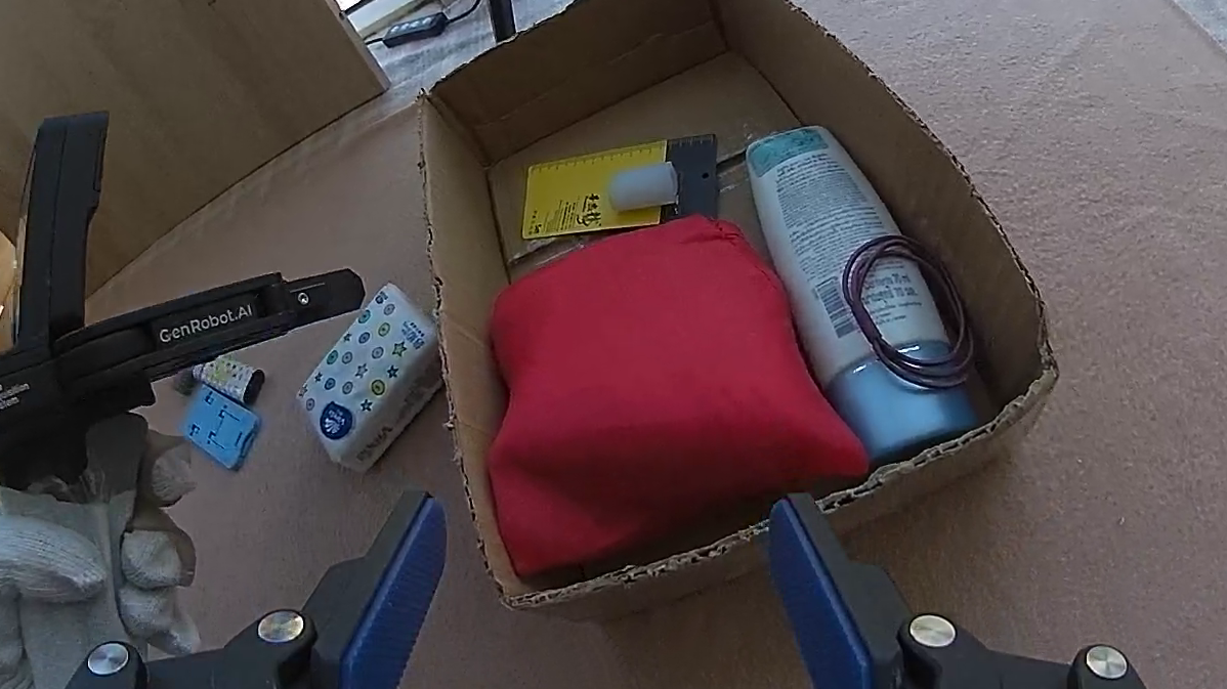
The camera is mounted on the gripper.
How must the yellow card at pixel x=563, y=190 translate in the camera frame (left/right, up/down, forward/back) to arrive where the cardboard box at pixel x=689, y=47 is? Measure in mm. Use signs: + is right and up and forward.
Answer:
(+66, +85, +9)
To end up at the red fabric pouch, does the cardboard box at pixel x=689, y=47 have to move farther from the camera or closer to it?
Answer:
closer
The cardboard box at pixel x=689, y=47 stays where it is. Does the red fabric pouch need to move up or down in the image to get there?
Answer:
up
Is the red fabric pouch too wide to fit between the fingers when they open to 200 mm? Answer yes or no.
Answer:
No
